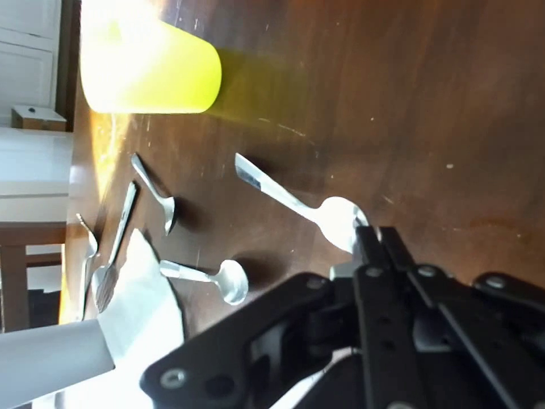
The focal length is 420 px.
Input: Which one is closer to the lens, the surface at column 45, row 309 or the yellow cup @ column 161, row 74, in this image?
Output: The yellow cup @ column 161, row 74 is nearer.
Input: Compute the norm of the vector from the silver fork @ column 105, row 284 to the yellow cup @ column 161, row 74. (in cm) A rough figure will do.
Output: Around 33 cm, point to point.
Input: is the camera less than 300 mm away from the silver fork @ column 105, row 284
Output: No.
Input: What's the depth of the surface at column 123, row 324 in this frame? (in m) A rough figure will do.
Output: It's about 0.50 m away.
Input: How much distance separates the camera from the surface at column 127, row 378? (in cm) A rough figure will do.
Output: Around 50 cm.
